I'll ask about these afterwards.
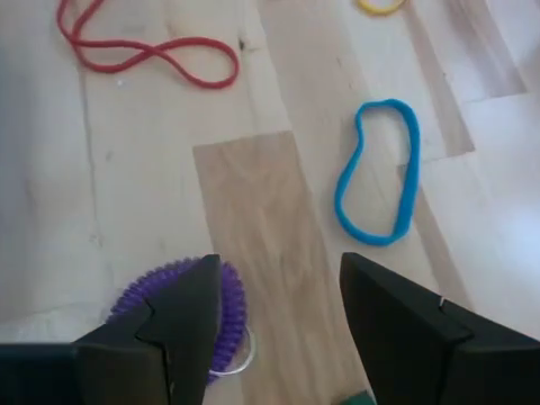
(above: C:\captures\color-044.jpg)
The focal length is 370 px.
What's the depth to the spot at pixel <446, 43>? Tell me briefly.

About 0.198 m from the camera.

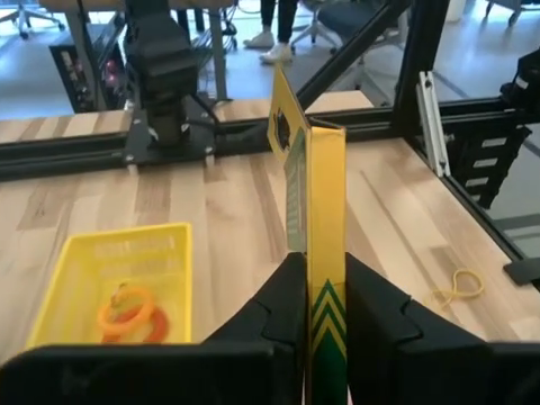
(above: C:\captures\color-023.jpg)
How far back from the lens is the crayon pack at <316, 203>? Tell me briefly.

Estimated at 0.087 m.

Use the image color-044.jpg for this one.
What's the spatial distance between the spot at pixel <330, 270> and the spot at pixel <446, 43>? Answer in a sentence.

I get 0.140 m.

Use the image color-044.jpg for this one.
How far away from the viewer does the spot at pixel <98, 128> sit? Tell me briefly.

0.155 m from the camera.

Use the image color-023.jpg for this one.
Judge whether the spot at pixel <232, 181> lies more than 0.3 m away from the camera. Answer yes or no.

yes

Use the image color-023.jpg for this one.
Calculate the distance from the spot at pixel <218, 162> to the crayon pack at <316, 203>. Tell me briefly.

Close to 0.462 m.

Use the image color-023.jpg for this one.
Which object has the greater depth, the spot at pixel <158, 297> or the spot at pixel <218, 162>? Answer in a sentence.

My answer is the spot at pixel <218, 162>.

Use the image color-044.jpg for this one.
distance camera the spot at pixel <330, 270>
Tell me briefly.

Somewhere near 0.153 m.

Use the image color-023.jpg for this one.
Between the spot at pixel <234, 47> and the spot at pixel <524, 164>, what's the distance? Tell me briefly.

2.501 m or so.

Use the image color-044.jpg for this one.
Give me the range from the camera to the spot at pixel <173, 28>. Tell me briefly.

0.175 m from the camera.

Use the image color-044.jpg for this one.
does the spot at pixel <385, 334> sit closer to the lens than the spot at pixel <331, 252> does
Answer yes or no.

yes

